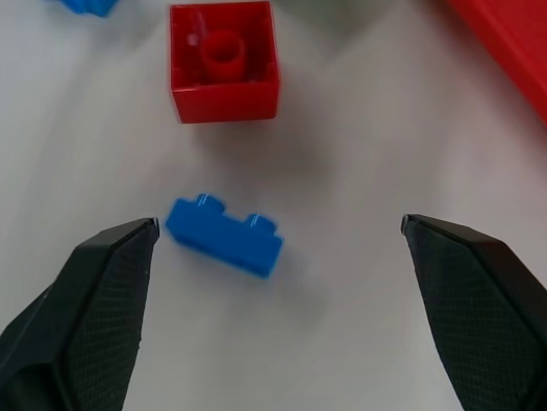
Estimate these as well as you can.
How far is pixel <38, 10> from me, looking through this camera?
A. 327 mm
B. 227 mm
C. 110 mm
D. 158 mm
D

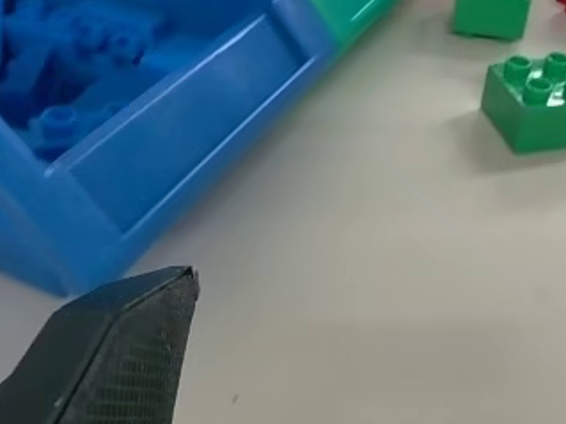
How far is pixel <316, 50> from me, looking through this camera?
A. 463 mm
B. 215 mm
B

